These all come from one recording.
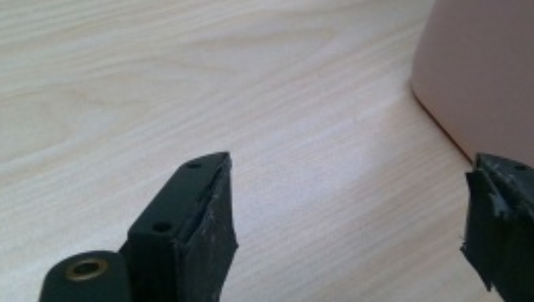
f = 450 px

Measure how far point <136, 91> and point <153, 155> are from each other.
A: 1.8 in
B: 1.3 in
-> B
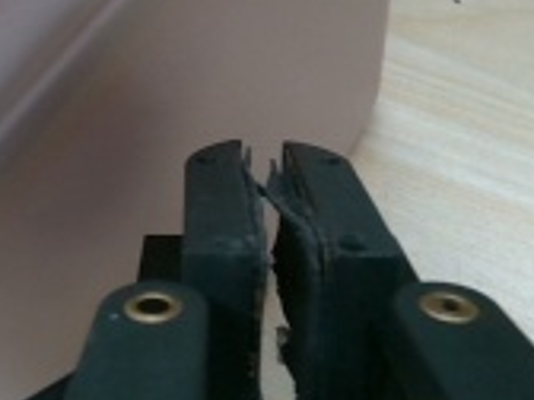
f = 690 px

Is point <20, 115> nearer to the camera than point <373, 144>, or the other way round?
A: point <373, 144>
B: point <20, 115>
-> B
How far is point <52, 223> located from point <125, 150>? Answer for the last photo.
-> 0.5 in.
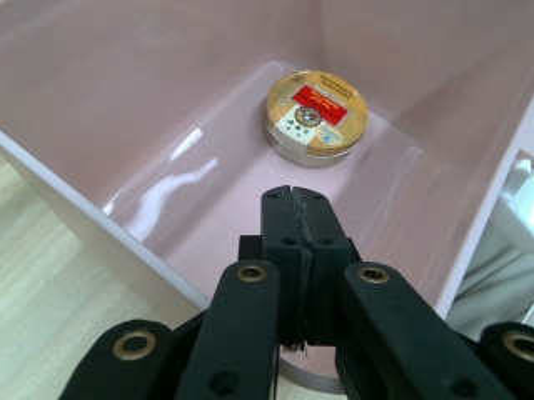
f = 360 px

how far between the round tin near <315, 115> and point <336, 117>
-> 0.5 in.
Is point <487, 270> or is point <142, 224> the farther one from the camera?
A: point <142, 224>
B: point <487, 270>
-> B
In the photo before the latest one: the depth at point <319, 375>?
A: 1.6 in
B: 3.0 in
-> B
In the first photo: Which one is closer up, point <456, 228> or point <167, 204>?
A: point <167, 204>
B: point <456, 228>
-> A
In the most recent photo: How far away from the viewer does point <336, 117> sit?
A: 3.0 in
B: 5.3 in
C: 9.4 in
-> C
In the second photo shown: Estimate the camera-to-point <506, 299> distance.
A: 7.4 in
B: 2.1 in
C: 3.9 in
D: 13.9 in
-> A
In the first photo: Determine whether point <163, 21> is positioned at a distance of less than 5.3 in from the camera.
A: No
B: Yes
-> A
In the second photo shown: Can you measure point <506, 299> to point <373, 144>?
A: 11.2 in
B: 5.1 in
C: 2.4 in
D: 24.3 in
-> C
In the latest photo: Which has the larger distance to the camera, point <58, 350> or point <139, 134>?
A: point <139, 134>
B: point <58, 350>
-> A
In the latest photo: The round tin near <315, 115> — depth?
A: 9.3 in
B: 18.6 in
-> A
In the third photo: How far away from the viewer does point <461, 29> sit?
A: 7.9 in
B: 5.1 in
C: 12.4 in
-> A
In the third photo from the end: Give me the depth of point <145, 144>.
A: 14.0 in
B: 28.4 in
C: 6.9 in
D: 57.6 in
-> C
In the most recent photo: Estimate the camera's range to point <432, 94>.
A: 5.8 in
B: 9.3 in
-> B
